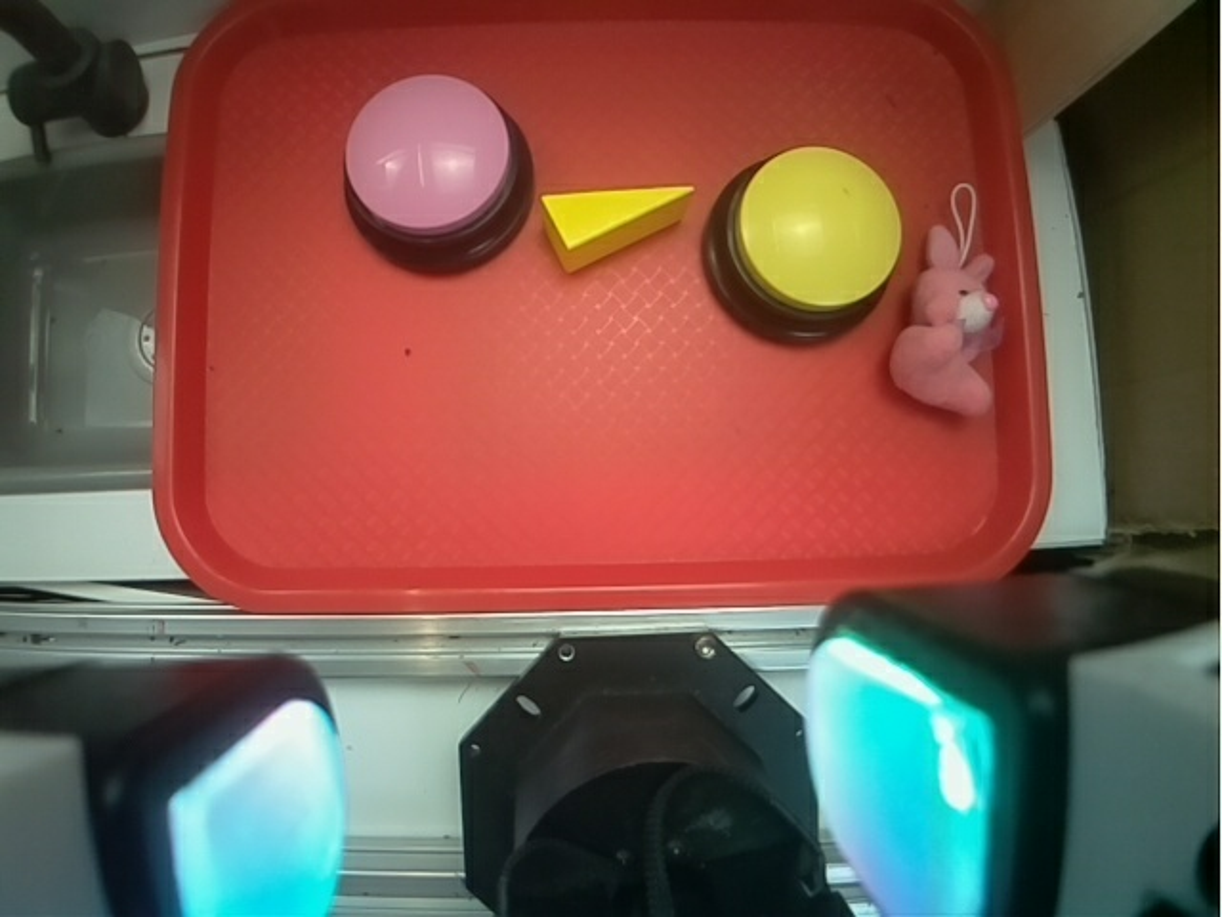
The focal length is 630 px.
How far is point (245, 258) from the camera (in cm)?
28.8
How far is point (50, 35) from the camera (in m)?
0.253
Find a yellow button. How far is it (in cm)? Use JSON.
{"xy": [820, 235], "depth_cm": 26.1}
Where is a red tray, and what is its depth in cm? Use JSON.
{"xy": [573, 583], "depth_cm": 28.0}
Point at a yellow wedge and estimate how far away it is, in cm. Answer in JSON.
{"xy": [611, 222], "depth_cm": 26.6}
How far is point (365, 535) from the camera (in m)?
0.284
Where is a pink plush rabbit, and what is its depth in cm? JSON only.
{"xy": [946, 325], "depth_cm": 27.3}
